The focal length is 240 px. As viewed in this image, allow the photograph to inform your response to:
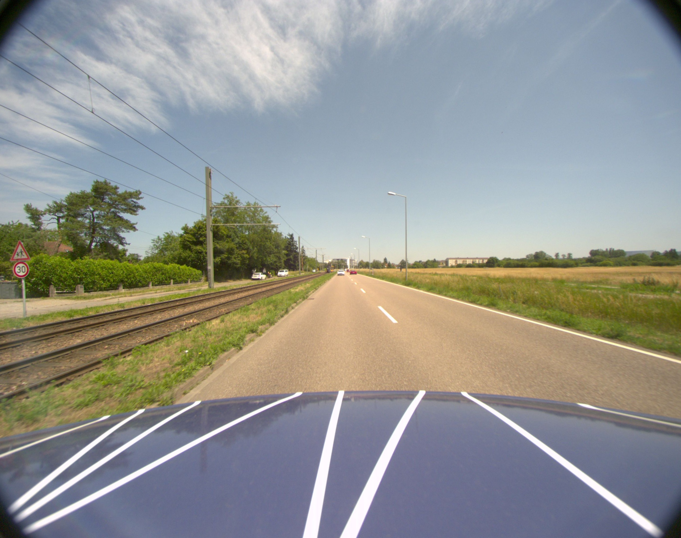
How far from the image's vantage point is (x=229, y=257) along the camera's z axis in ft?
119

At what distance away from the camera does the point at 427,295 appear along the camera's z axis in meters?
13.9

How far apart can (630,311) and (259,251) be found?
46.7 metres

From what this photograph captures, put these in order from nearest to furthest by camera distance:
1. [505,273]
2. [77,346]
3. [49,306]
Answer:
[77,346]
[49,306]
[505,273]

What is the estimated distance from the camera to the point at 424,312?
29.0ft

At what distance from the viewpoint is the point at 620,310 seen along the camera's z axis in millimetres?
6501

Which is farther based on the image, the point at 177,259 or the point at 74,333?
the point at 177,259

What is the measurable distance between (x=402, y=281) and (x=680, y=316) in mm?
19799

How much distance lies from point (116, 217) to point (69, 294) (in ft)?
93.4

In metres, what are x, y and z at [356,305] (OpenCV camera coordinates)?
(0.66, 1.54, 10.94)

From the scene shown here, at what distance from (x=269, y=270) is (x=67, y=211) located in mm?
35684

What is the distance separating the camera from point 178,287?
2704 cm

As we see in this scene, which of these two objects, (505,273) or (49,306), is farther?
(505,273)

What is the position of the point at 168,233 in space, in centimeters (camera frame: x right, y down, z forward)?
(-4674, -1023, 6446)

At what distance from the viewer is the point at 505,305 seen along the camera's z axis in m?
9.65

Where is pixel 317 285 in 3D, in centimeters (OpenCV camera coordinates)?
(-219, 127, 2135)

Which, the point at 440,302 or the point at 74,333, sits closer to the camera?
the point at 74,333

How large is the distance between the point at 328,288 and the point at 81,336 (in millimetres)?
15582

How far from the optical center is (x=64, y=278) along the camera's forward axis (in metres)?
17.4

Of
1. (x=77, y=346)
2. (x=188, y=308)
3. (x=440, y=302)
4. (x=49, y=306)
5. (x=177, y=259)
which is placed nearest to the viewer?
(x=77, y=346)

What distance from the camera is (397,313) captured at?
883cm

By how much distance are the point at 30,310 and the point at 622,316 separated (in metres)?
25.9

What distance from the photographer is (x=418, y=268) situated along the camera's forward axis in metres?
66.4
